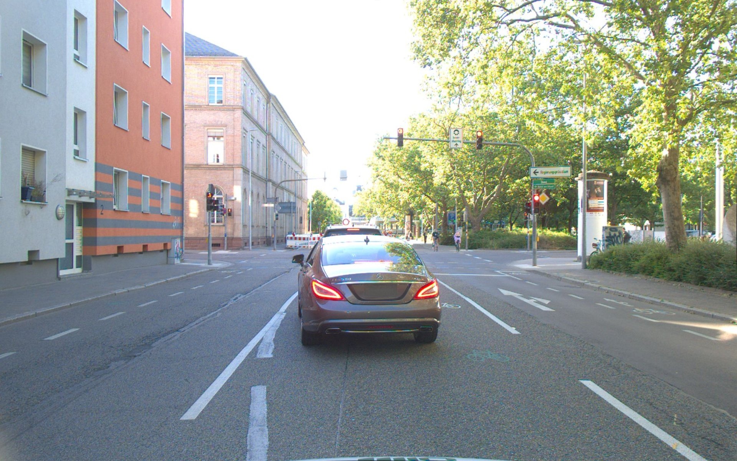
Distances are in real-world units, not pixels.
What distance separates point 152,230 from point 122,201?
274 centimetres

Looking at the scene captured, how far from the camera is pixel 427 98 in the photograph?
162 feet

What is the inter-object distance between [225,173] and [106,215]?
26.0 metres

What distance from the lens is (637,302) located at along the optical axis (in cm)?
1450

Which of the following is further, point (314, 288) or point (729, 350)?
point (729, 350)

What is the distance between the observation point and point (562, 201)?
6133 centimetres

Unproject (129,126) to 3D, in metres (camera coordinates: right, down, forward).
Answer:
(-8.86, -3.45, 22.43)

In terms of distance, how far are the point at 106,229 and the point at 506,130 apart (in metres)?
39.7

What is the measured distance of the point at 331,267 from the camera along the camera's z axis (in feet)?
25.4

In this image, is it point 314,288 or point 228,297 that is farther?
point 228,297

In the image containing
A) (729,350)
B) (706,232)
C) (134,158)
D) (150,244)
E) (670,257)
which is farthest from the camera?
(150,244)

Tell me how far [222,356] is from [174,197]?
21455 mm

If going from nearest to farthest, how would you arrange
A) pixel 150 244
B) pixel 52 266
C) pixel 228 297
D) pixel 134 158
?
pixel 228 297, pixel 52 266, pixel 134 158, pixel 150 244

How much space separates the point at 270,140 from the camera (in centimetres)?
5844

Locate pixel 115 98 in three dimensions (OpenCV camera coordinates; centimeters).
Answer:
(-928, -438, 2223)

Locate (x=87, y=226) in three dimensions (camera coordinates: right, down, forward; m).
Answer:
(-9.15, -0.01, 19.73)

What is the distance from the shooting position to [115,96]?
22199 mm

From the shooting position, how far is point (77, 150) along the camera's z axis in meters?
18.9

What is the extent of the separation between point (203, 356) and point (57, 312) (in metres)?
6.09

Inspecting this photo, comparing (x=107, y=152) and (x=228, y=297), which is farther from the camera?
(x=107, y=152)

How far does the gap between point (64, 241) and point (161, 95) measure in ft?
33.5

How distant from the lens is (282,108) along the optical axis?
208 ft

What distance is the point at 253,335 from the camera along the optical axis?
9348 millimetres
